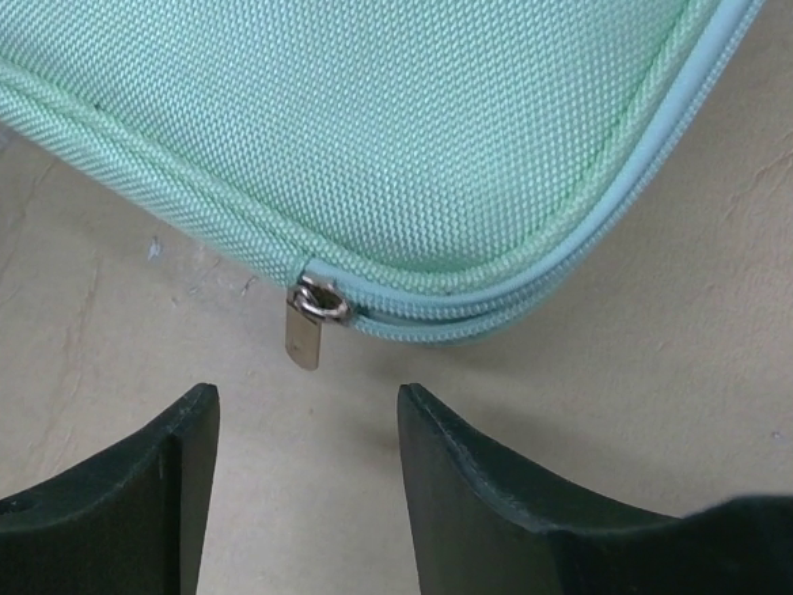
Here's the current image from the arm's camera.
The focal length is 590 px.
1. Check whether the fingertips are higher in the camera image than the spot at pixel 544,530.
Yes.
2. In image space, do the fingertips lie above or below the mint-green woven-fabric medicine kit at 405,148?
The fingertips appear below the mint-green woven-fabric medicine kit at 405,148 in the camera image.
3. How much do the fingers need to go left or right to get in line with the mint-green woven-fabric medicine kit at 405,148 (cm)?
1.8 centimeters to the right.
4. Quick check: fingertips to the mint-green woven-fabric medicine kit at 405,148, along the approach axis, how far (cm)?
Looks like 1.3 centimeters.
